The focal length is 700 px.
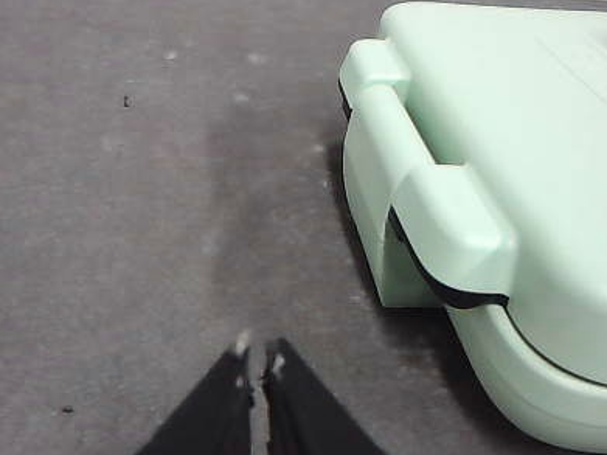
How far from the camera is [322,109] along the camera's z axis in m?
0.471

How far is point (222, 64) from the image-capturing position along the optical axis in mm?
515

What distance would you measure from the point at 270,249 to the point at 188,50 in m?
0.246

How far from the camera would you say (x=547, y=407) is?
237 millimetres

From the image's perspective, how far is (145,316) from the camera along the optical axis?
0.294 m

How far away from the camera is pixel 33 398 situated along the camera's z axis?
254mm

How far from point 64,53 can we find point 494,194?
0.366 metres

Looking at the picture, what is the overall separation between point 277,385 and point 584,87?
10.07 inches

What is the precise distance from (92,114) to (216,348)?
210 millimetres

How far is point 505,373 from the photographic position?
245 mm

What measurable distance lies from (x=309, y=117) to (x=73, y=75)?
0.542 feet

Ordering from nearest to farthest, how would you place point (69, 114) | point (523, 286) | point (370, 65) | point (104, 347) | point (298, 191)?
1. point (523, 286)
2. point (104, 347)
3. point (370, 65)
4. point (298, 191)
5. point (69, 114)

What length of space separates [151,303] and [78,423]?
0.066m

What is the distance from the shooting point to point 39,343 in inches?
10.81

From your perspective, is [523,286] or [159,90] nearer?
[523,286]

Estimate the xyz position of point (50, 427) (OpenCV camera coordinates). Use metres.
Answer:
(-0.088, 0.070, 0.245)

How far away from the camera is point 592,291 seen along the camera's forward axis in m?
0.213

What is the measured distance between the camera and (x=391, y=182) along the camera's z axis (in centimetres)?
27.7

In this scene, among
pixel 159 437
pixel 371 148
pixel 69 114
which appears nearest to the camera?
pixel 159 437

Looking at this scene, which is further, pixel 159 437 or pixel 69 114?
pixel 69 114

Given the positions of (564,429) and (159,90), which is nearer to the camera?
(564,429)

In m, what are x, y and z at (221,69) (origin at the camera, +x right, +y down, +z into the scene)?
(-0.060, -0.116, 0.507)

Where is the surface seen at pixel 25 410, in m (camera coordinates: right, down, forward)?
(-0.099, 0.065, 0.249)
